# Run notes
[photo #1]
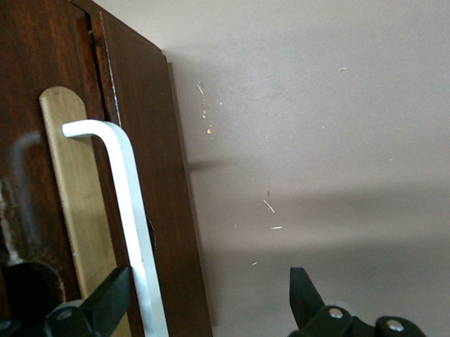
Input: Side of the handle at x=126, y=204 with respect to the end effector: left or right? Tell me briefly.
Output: Left, judging by the image.
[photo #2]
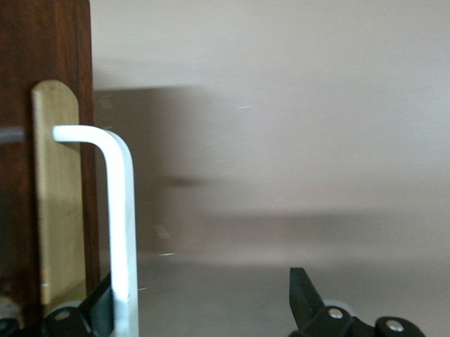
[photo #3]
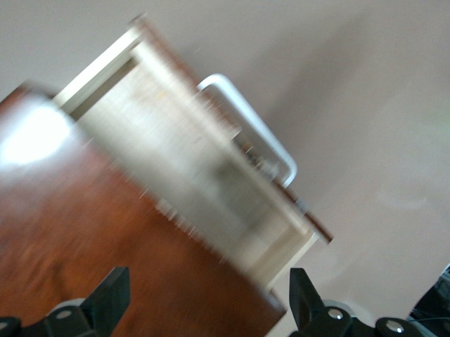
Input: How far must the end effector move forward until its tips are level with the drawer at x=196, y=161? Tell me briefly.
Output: Still 19 centimetres.
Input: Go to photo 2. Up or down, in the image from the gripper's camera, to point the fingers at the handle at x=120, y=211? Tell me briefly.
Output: Up, in its own frame.
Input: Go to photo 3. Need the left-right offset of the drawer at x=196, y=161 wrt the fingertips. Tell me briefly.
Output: 3 centimetres to the left, roughly.
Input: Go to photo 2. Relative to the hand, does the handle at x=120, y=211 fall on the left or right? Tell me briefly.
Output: For the handle at x=120, y=211, it's left.
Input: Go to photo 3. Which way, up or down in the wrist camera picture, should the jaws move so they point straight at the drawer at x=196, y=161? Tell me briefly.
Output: Shift up, then it points at the drawer at x=196, y=161.
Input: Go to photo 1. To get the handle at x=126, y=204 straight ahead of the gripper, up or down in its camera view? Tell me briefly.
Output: Up.
